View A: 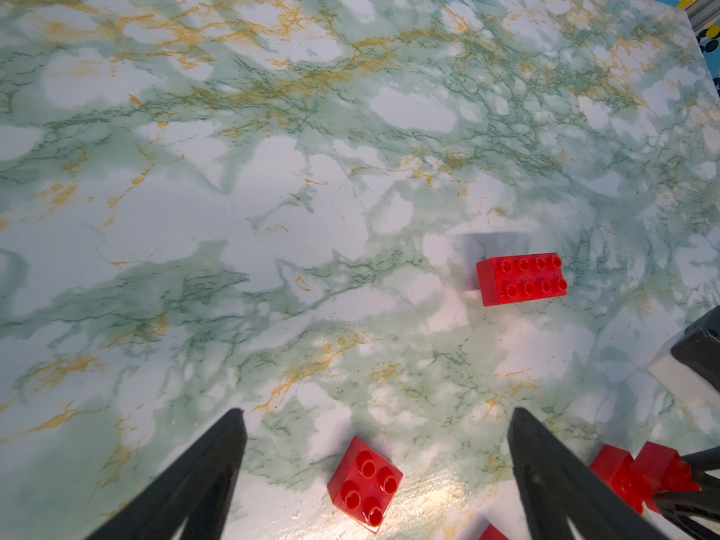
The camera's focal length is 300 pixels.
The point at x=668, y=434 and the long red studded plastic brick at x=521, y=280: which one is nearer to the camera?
the long red studded plastic brick at x=521, y=280
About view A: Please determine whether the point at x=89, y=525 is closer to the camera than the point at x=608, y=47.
yes
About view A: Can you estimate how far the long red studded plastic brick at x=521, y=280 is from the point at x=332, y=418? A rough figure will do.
approximately 16 cm
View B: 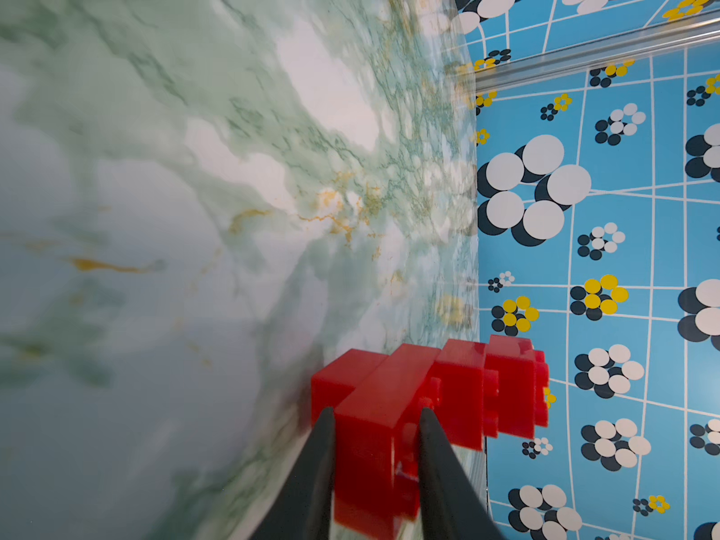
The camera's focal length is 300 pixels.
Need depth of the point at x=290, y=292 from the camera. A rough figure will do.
approximately 11 cm
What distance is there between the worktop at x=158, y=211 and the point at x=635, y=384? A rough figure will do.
approximately 78 cm
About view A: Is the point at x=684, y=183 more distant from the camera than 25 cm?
yes
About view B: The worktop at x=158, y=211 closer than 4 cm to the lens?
no
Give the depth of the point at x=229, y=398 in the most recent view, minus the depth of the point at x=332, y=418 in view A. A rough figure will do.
-11 cm
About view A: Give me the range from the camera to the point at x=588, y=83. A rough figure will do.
approximately 34 cm
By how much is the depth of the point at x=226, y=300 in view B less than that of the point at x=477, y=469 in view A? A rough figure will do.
13 cm
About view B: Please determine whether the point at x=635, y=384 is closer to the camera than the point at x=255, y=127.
no
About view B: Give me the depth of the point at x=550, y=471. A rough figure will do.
approximately 65 cm
